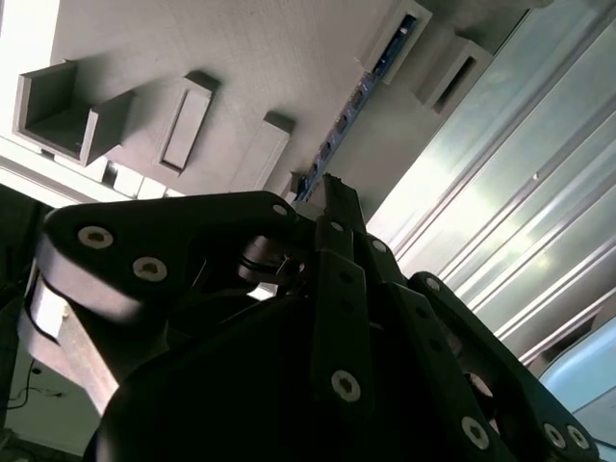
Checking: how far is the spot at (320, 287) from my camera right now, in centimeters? 8.8 centimeters.
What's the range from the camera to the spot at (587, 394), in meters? 0.282 meters.
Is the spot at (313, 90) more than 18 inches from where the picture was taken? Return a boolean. False
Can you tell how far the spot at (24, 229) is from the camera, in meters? 1.247 meters.
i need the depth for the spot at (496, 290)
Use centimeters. 28.6 centimeters.
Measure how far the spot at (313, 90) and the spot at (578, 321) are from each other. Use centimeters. 27.1 centimeters.
